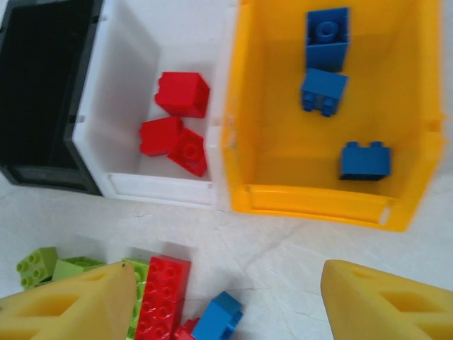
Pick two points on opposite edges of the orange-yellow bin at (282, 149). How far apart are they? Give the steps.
Actual size: about 12.1 cm
Opposite edges: (224, 115), (442, 115)
Size in the image = 442 - 224 = 218 px
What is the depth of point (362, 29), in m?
0.236
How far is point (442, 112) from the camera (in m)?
0.146
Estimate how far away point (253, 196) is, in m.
0.200
